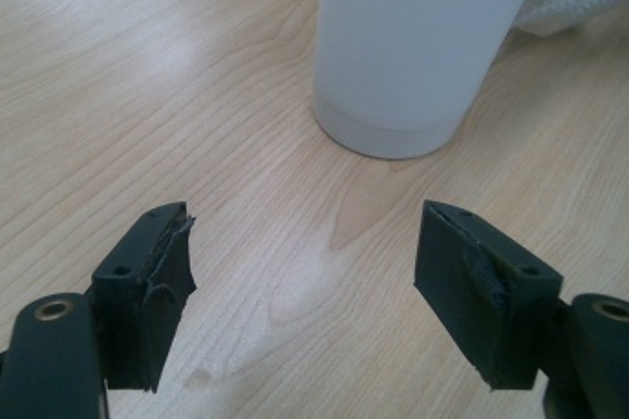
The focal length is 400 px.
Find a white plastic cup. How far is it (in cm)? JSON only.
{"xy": [408, 42], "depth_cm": 15.7}
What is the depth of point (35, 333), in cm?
6.2
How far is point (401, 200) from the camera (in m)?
0.20
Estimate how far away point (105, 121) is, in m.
0.23
